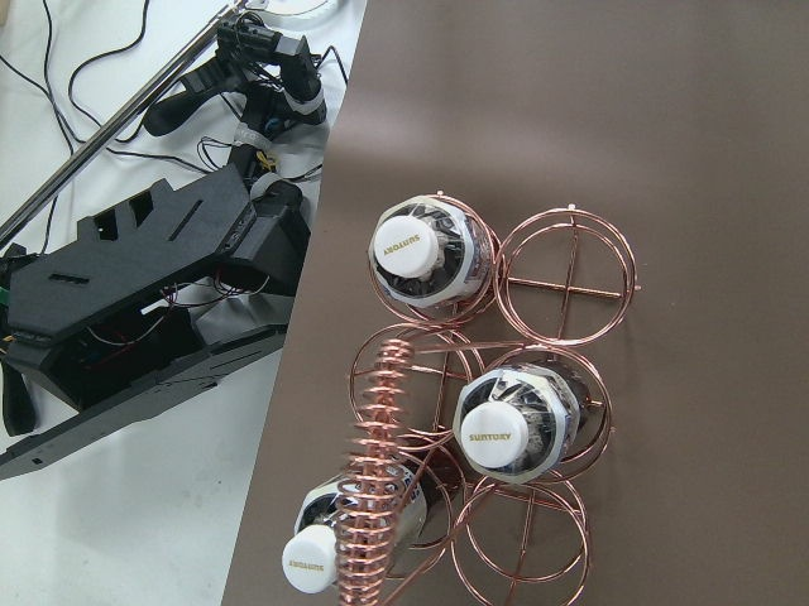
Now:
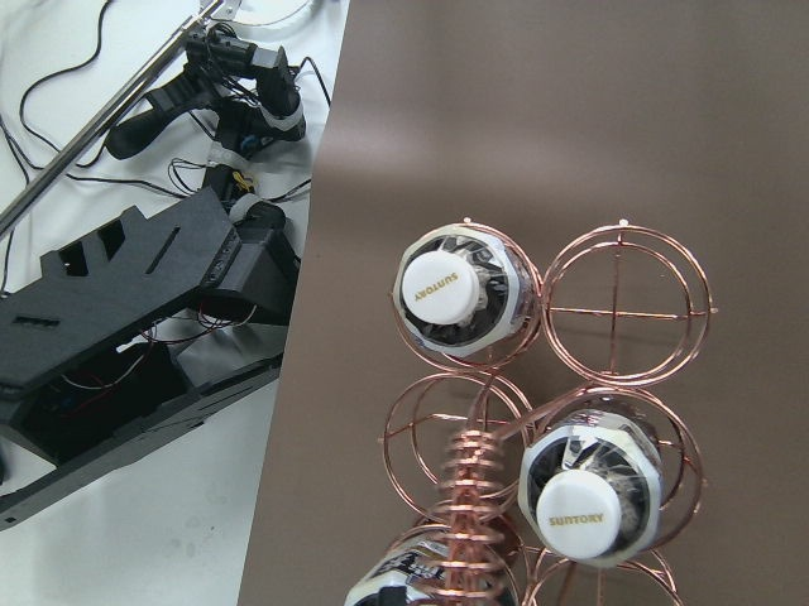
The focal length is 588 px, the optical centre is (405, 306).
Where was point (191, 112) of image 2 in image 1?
[222, 95]
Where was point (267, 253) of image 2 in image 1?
[280, 226]
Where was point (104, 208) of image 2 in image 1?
[138, 181]
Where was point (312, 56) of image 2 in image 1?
[335, 45]
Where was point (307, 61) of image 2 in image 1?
[331, 50]
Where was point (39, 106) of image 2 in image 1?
[86, 84]
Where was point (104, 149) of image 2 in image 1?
[142, 126]
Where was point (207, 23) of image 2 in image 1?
[241, 12]
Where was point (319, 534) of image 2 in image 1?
[311, 489]
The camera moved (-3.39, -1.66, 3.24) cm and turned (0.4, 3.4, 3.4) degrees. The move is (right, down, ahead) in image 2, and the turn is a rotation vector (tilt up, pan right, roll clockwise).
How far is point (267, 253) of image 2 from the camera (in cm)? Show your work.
Same point in image 1: (280, 226)
Lens distortion: small
Corrected for the turn = (280, 226) rotated by (-0.4, -3.4, -3.4) degrees = (239, 238)
Parallax in x = 239 - 267 = -28 px
Pixels from centre = 239 - 405 = -166 px
Depth = (focal length × move right - pixels from centre × move ahead) / parallax = (588 × (-3.39) - (-166) × 3.24) / (-28) = (-1993.32 - (-537.84)) / (-28) = -1455.48 / (-28) = 52.0 cm
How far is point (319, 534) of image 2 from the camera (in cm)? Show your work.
Same point in image 1: (311, 489)
Lens distortion: small
Corrected for the turn = (311, 489) rotated by (-0.4, -3.4, -3.4) degrees = (286, 502)
Parallax in x = 286 - 319 = -33 px
Pixels from centre = 286 - 405 = -119 px
Depth = (focal length × move right - pixels from centre × move ahead) / parallax = (588 × (-3.39) - (-119) × 3.24) / (-33) = (-1993.32 - (-385.56)) / (-33) = -1607.76 / (-33) = 48.7 cm
